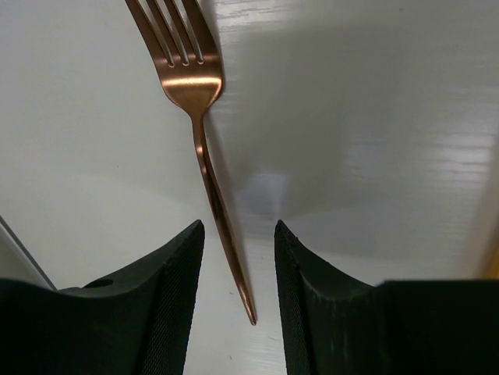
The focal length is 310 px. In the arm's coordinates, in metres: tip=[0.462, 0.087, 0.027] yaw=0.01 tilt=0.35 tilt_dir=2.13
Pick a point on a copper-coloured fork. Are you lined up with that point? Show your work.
Copper-coloured fork: pixel (191, 74)
Going straight down, the gripper lands at: (241, 211)
Gap right in the picture ~ -0.018 m
Gap up in the picture ~ 0.068 m
Picture right, in the arm's axes = (cos(yaw), sin(yaw)) = (cos(0.01), sin(0.01)) = (1.000, 0.010)
Picture up, in the arm's axes = (-sin(yaw), cos(yaw)) = (-0.010, 1.000)
Move = gap right * picture right + gap up * picture up = -0.018 * (1.000, 0.010) + 0.068 * (-0.010, 1.000) = (-0.019, 0.068) m
Goal = tip + move = (0.462, 0.087) + (-0.019, 0.068) = (0.443, 0.155) m
Distance to move = sqrt((-0.019)**2 + 0.068**2) = 0.071 m
Lined up (within 0.02 m)? 0.071 >= 0.02, so no
